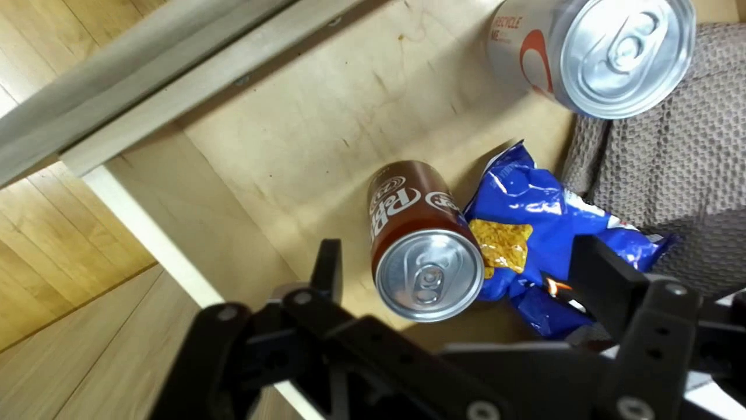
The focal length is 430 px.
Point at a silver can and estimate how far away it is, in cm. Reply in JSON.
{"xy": [594, 55], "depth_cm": 17.5}
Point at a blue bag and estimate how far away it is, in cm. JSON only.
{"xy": [545, 233], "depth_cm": 27.4}
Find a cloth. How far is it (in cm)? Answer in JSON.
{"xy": [670, 134], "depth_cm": 24.8}
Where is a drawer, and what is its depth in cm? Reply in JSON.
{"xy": [303, 134], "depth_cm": 28.6}
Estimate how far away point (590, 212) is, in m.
0.277
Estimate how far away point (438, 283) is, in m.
0.208
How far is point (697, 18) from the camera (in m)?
0.266
